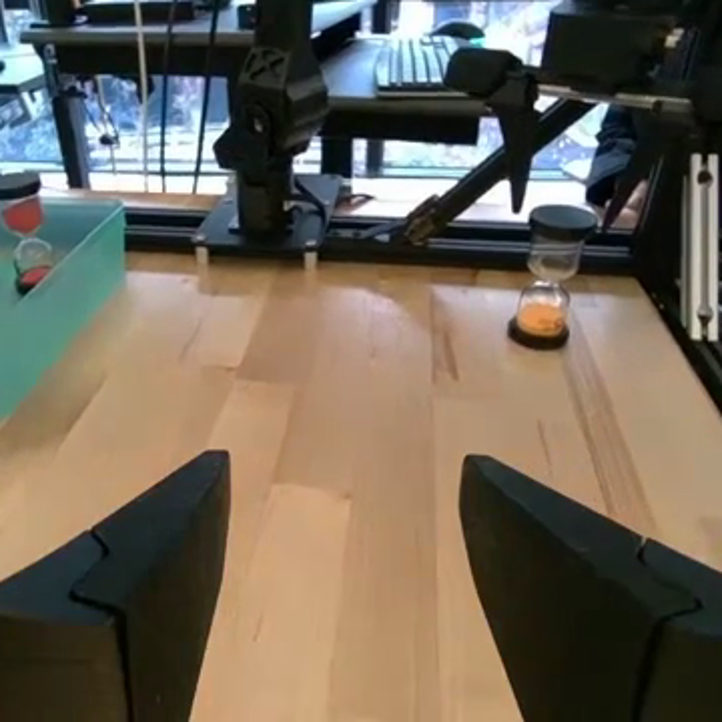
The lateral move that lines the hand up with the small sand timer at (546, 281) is 7.4 inches to the right.
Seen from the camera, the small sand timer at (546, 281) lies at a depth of 19.3 inches.
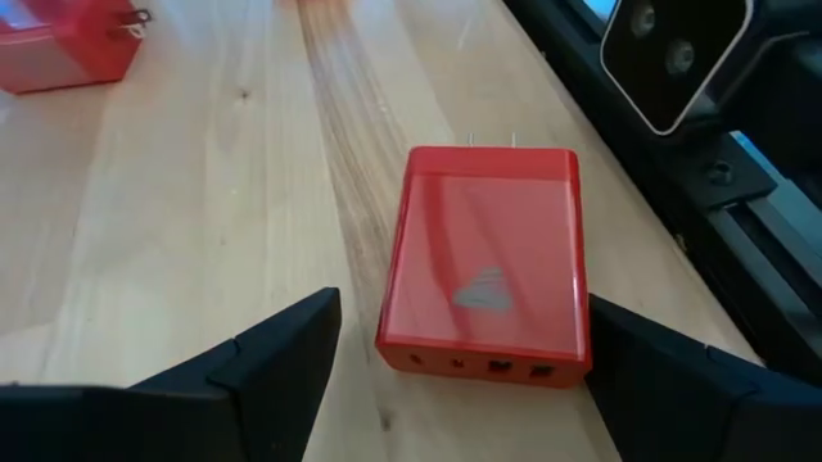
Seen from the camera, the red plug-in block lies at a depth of 3.7 inches.
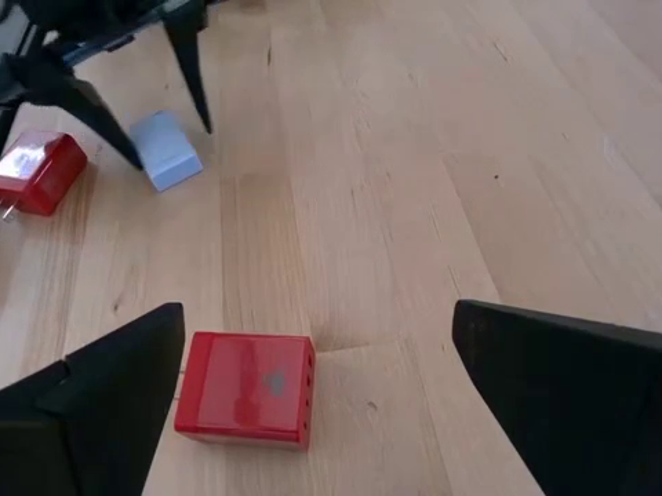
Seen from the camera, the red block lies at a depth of 7.5 inches.
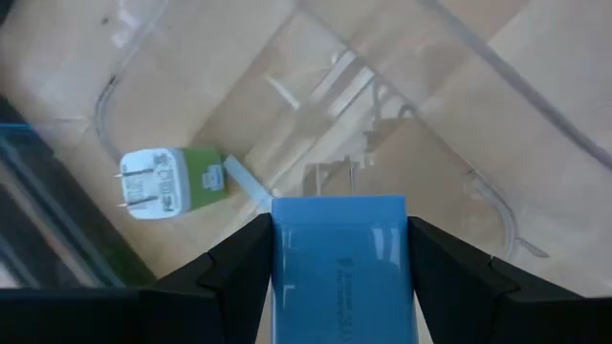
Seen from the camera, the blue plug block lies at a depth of 3.7 inches.
